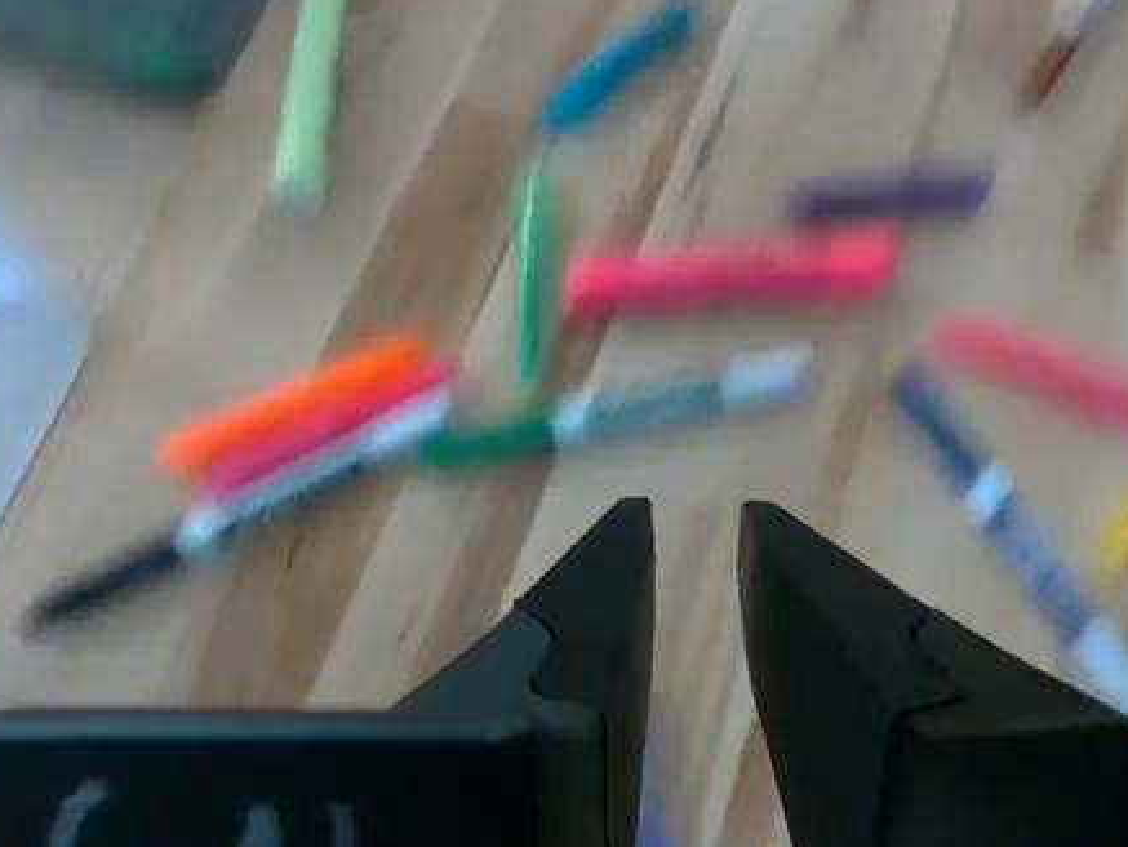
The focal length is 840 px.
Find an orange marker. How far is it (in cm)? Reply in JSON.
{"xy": [303, 404], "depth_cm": 27.0}
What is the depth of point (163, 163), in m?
0.296
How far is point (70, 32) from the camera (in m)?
0.300
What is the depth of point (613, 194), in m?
0.315
